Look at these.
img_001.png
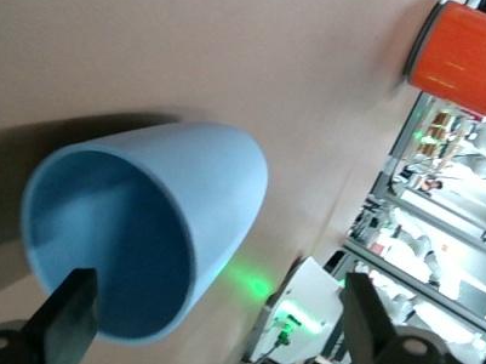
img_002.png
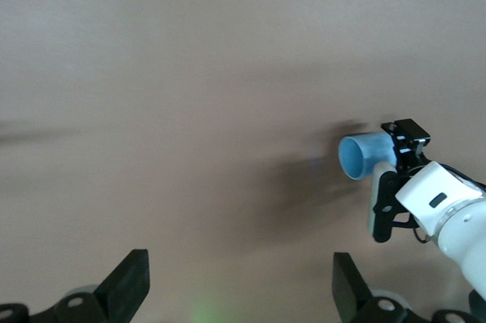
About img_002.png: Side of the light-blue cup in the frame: right.
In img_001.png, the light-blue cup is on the left.
